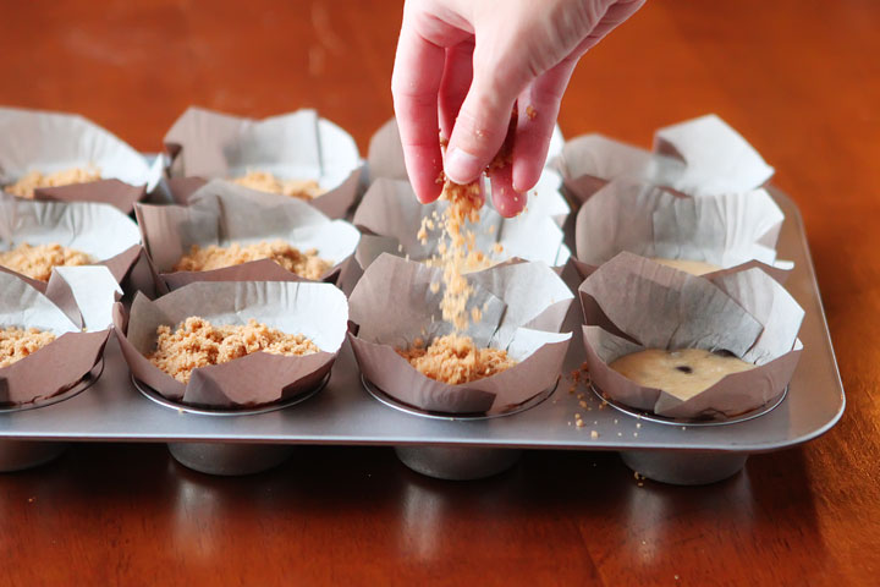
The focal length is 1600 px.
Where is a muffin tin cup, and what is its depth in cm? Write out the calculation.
Position in the image: (229, 451)
Endpoints: (168, 444), (295, 449)
Size in pixels = √((295 - 168)² + (449 - 444)²) = 127 px
Physical size ≈ 4.5 cm
Depth = focal length × physical size / size in pixels = 1600 × 4.5 / 127 = 56.7 cm
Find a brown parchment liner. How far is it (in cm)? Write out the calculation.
Position in the image: (238, 308)
Endpoints: (121, 347), (344, 333)
Size in pixels = √((344 - 121)² + (347 - 333)²) = 223 px
Physical size ≈ 8.6 cm
Depth = focal length × physical size / size in pixels = 1600 × 8.6 / 223 = 61.7 cm
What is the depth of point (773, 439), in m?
0.565
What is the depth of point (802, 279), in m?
0.693
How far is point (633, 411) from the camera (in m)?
0.583
